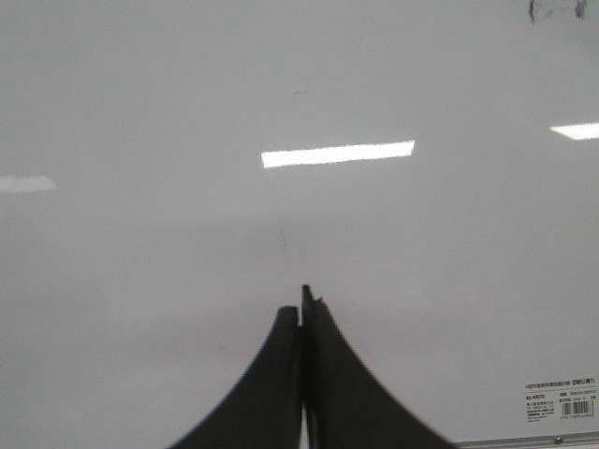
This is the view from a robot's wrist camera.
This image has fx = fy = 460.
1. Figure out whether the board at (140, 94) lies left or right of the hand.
left
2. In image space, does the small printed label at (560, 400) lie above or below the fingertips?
below
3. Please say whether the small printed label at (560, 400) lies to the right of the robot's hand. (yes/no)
yes
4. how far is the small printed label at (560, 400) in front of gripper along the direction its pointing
roughly 15.7 cm
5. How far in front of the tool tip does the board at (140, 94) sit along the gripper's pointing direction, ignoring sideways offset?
roughly 23.2 cm
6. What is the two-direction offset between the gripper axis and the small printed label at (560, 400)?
right: 17.7 cm, down: 16.1 cm
